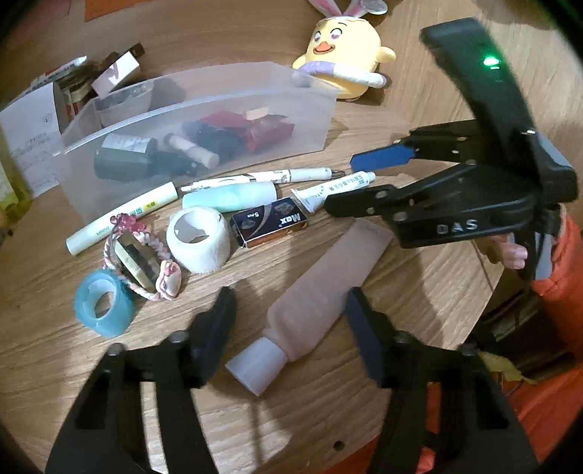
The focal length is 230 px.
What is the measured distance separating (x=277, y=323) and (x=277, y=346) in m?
0.01

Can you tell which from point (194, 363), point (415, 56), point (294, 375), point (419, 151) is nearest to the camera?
point (194, 363)

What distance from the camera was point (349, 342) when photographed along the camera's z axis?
118 mm

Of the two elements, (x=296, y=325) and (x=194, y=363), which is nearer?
(x=194, y=363)

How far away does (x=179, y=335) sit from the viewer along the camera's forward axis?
75 mm

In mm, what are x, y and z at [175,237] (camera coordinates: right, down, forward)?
(-66, 1, 120)

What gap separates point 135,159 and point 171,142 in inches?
1.22

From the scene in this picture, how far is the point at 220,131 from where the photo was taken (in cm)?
16.4

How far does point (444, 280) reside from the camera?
14.9 cm

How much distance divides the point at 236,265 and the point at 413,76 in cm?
43.9

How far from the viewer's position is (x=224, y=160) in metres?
0.19

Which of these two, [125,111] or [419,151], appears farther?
[125,111]

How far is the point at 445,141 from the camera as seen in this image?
13.6 cm

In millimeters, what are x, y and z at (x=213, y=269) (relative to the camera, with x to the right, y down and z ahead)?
(-48, 20, 137)

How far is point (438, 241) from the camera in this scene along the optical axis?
0.329 ft

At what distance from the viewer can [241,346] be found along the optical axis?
0.367 feet

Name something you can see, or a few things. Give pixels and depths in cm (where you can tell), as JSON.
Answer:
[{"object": "wooden table", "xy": [47, 329]}, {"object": "blue tape ring", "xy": [104, 310]}, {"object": "pink squeeze tube", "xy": [322, 288], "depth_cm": 12.8}]

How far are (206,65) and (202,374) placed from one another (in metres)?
0.45
